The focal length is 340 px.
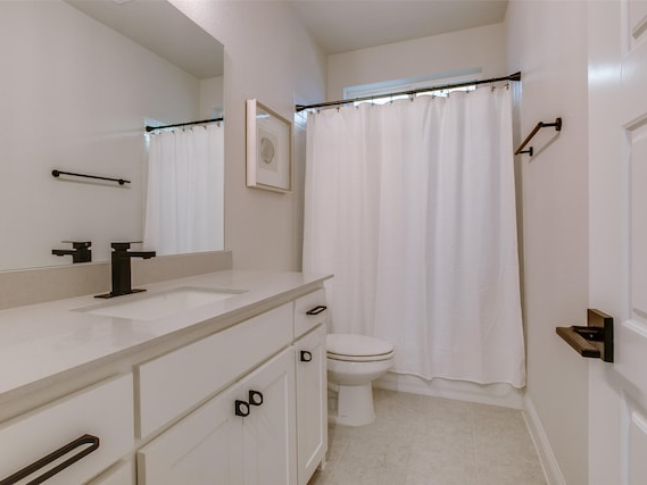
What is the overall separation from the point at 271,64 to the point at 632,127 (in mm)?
1892

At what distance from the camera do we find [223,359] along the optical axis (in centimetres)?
81

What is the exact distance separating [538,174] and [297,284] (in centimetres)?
126

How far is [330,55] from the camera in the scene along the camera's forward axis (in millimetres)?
2911

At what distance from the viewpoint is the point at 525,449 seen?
170 centimetres

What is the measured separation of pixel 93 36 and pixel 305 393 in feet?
4.48

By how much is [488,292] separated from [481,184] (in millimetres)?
654

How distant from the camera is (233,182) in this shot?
5.56 feet

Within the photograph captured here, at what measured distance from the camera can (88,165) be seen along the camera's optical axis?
101cm

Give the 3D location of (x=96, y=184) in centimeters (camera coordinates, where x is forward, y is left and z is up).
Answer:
(103, 70, 18)

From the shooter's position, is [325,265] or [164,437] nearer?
[164,437]

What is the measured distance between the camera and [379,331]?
7.54 feet

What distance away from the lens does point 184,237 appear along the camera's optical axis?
140cm

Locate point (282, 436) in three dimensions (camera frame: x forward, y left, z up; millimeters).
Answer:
(1083, 131, -615)

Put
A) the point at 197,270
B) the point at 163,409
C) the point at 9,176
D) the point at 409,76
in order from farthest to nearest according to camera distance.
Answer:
1. the point at 409,76
2. the point at 197,270
3. the point at 9,176
4. the point at 163,409

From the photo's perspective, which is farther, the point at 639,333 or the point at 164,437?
the point at 164,437

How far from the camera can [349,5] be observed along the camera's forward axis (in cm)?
227

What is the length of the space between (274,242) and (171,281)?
0.88 m

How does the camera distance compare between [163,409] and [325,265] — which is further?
[325,265]

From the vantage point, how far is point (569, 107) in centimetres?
119

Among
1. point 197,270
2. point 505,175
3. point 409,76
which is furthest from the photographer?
point 409,76

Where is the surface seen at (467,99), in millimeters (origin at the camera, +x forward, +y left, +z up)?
(2134, -884, 880)

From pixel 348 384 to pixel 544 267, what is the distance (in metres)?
1.14
